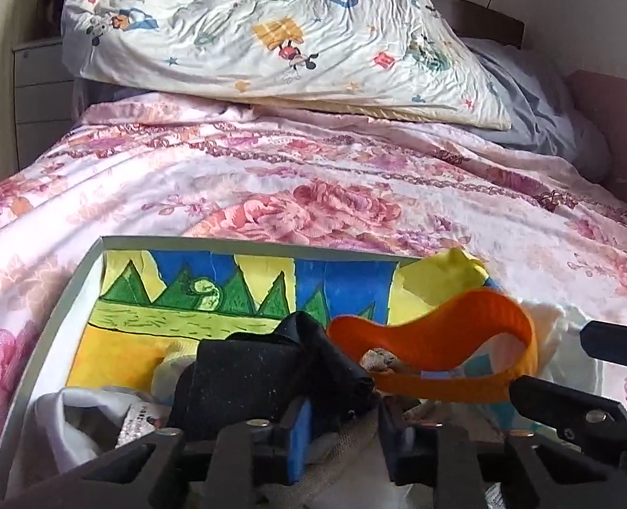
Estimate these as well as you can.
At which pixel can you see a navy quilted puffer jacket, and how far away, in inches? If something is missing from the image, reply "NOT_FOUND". NOT_FOUND
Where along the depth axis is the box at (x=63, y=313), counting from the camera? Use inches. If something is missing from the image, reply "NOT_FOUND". 10.9
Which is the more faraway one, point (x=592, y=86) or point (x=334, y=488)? point (x=592, y=86)
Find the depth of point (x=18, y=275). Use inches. 13.0
